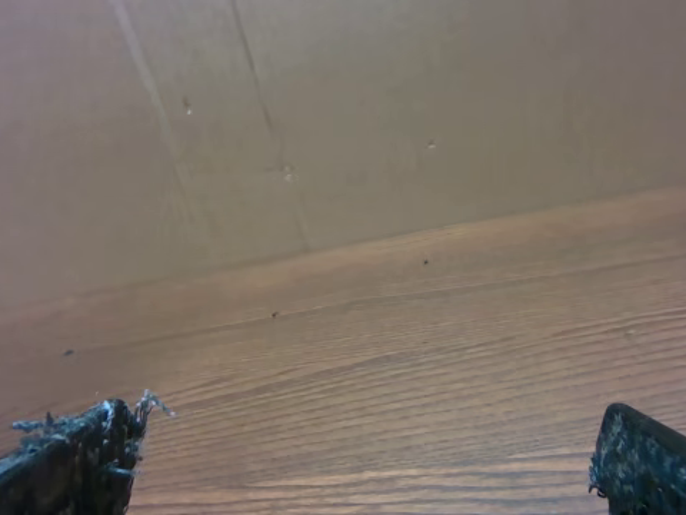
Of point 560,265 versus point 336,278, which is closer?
point 560,265

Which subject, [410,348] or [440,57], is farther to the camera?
[440,57]

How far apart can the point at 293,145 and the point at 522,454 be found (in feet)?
1.489

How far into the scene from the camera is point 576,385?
0.321m

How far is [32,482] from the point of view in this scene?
2.63 inches

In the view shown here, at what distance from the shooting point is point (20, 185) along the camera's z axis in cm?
68.5

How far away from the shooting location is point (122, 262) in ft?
2.364

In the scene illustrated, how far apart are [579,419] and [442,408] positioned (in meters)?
0.093

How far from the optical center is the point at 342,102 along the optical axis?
57.4 centimetres

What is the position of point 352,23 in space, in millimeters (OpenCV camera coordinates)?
(11, -270, 533)

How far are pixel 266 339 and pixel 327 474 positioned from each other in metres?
0.198

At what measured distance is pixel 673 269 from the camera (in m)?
0.404

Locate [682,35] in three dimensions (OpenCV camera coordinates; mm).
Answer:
(377, -247, 484)

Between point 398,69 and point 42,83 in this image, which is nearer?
point 398,69

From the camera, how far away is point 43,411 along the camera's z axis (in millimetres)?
487

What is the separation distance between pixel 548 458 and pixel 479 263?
10.25 inches

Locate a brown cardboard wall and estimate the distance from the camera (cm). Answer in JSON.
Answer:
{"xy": [352, 115], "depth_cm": 57.8}

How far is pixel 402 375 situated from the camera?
0.382 m
